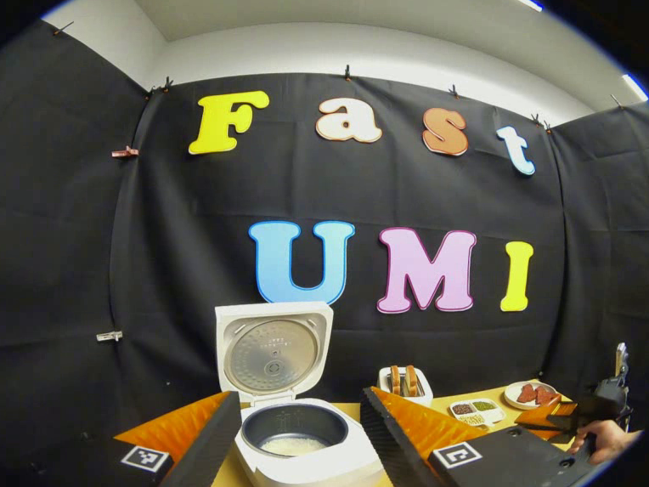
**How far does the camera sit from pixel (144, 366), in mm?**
711 millimetres

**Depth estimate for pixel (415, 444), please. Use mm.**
74 millimetres

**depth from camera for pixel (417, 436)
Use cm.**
8.0 centimetres

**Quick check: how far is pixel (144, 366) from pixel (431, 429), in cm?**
100.5 centimetres

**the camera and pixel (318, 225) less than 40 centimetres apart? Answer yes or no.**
No

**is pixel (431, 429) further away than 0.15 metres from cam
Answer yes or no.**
No

